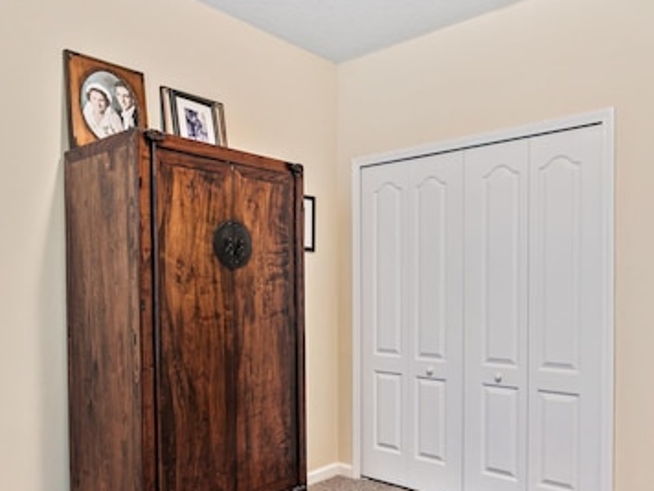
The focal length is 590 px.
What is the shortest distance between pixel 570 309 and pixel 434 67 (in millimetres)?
1543

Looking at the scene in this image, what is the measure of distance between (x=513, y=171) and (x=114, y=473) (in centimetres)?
231

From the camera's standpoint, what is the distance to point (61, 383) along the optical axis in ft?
8.00

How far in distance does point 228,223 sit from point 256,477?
1.10 m

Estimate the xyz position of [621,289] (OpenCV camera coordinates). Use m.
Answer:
(1.33, 0.20, 2.64)

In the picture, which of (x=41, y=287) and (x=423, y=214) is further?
(x=423, y=214)

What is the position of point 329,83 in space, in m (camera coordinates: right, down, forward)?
(0.02, -1.02, 3.82)

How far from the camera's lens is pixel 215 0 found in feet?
10.0

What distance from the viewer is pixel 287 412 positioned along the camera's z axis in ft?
8.78

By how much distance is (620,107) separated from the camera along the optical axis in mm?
2691

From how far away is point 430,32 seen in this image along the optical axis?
133 inches

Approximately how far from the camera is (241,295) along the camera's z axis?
250 centimetres

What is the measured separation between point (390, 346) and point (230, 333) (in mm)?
1338

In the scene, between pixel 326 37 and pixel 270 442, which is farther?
pixel 326 37

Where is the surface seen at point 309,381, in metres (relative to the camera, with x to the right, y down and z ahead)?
(-0.11, 0.84, 3.56)

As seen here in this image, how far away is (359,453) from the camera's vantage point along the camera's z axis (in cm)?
361

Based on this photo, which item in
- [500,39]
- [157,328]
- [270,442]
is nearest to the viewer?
[157,328]

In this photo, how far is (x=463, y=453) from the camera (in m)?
3.14

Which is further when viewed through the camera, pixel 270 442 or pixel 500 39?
pixel 500 39

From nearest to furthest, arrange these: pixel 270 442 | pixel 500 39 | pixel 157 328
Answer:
pixel 157 328 < pixel 270 442 < pixel 500 39

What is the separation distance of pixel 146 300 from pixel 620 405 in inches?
82.9

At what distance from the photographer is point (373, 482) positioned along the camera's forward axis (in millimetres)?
3506

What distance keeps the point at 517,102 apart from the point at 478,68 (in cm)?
31
